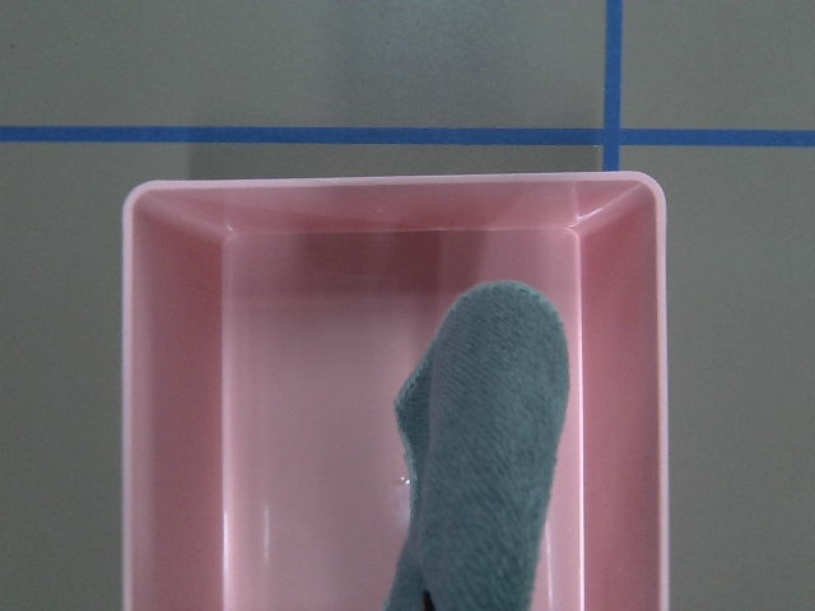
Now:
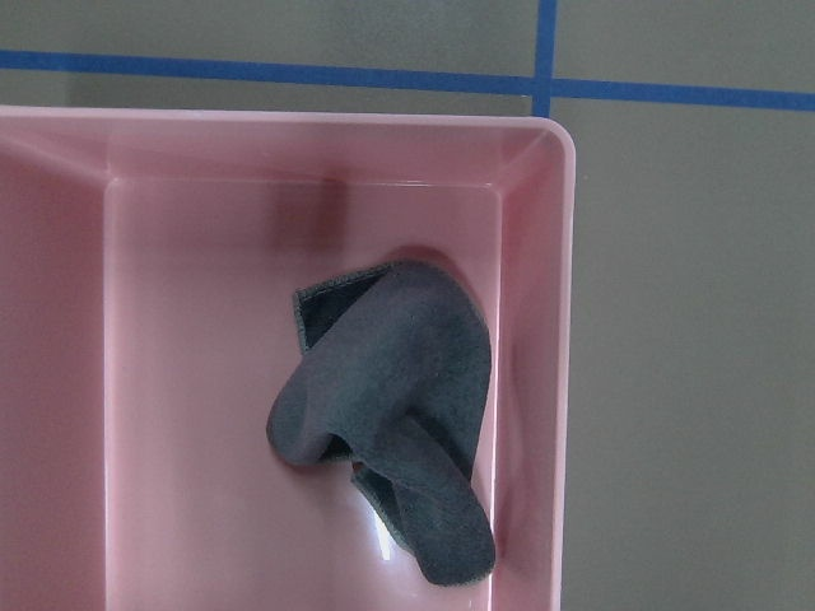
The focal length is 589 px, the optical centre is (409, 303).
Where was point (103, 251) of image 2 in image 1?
[222, 298]
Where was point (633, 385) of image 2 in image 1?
[711, 407]
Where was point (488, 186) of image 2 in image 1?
[567, 228]
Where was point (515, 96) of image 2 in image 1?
[587, 146]
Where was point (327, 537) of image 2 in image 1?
hidden
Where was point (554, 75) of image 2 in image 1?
[622, 126]
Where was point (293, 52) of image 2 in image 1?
[386, 117]
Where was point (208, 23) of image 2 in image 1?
[310, 95]
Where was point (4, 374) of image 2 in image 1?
[157, 409]
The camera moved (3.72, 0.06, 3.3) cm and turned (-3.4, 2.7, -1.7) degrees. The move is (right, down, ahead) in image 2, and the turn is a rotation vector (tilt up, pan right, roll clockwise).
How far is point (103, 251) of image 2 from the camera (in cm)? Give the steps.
Match in image 1: (222, 298)
Lens distortion: small
With the camera's turn undone = (222, 298) rotated by (3.4, -2.7, 1.7) degrees = (191, 257)
Disparity in x = 191 - 103 = 88 px
Pixels from centre = 191 - 409 = -218 px
Depth = (focal length * move right - pixels from centre * move ahead) / disparity = (589 * 3.72 - (-218) * 3.3) / 88 = (2191.08 - (-719.4)) / 88 = 2910.48 / 88 = 33.1 cm
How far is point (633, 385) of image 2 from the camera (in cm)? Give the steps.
Match in image 1: (711, 407)
Lens distortion: small
With the camera's turn undone = (711, 407) rotated by (3.4, -2.7, 1.7) degrees = (672, 378)
Disparity in x = 672 - 633 = 39 px
Pixels from centre = 672 - 409 = 263 px
Depth = (focal length * move right - pixels from centre * move ahead) / disparity = (589 * 3.72 - 263 * 3.3) / 39 = (2191.08 - 867.9) / 39 = 1323.18 / 39 = 33.9 cm
